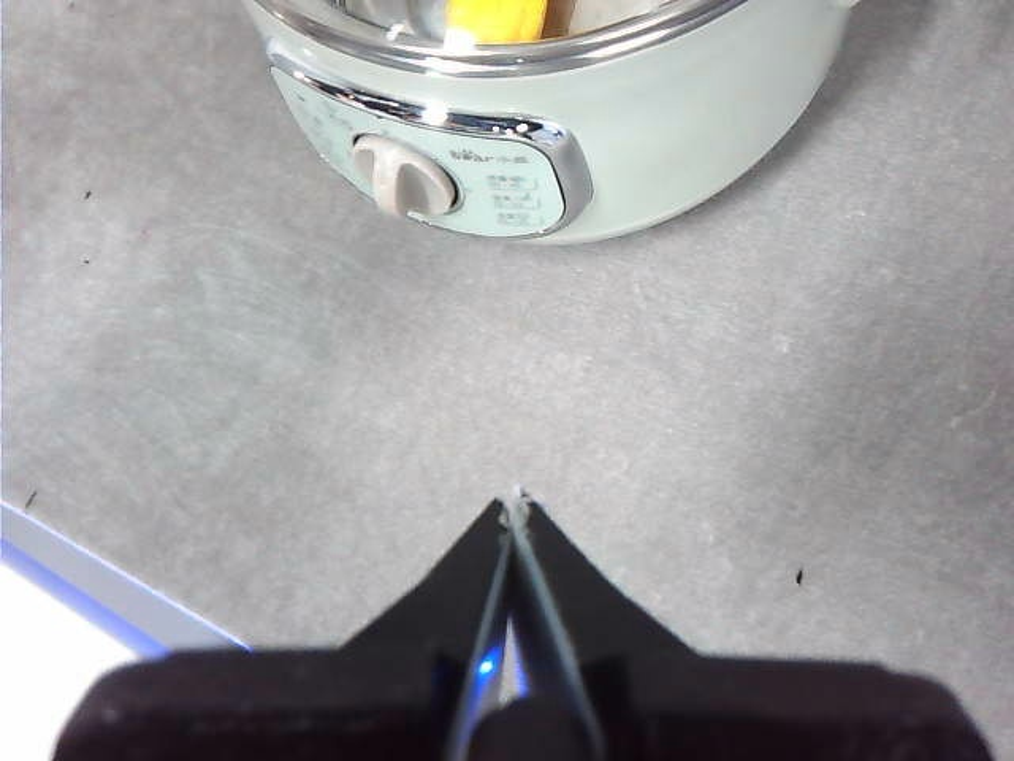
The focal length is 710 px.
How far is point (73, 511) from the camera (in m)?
0.340
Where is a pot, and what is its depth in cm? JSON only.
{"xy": [697, 111], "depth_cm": 23.7}
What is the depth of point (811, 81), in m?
0.280
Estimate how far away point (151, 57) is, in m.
0.397
